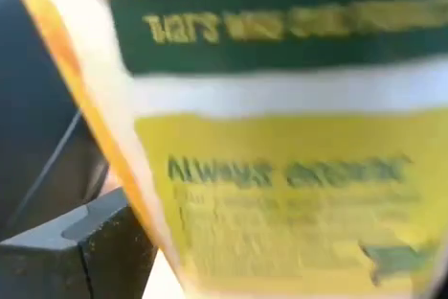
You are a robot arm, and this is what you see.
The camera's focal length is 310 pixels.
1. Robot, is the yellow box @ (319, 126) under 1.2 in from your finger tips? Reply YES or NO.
NO
